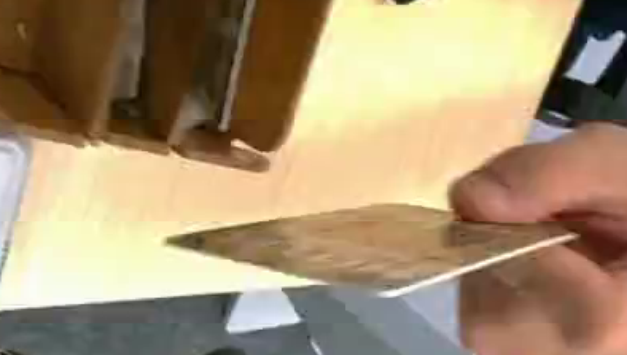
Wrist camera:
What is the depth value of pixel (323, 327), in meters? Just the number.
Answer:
1.439
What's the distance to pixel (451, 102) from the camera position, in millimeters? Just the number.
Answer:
542
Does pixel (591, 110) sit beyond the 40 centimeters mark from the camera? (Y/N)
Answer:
Y.
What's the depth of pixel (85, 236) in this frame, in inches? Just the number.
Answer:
14.2
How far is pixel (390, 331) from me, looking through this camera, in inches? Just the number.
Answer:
54.5
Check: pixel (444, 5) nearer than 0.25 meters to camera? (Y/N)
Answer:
N.
